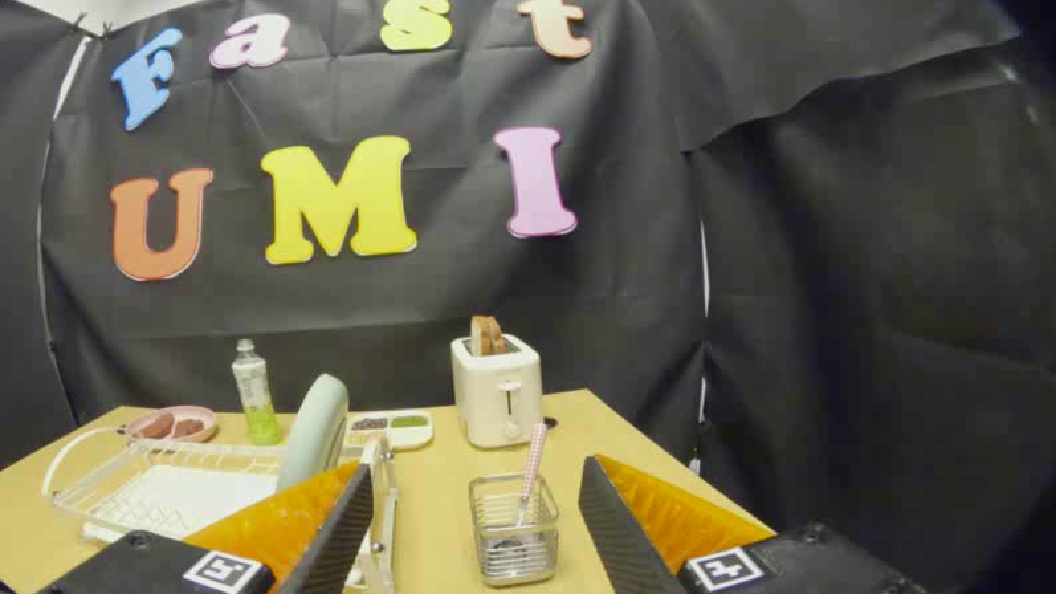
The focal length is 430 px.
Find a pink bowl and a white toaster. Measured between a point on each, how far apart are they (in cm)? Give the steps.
Pink bowl: at (172, 424), depth ≈ 64.7 cm
White toaster: at (497, 389), depth ≈ 60.4 cm
Gap in the image plane ≈ 65.1 cm
Depth gap = 64.7 − 60.4 = 4.3 cm
Straight-line distance = √(gap in the image plane² + depth gap²) = √(65.1² + 4.3²) = 65.2 cm
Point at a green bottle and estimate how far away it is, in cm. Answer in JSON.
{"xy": [253, 393], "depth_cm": 63.4}
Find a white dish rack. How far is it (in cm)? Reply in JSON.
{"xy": [150, 483], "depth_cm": 40.5}
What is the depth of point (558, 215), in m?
0.942
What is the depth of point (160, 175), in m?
0.802
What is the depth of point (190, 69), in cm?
80.0
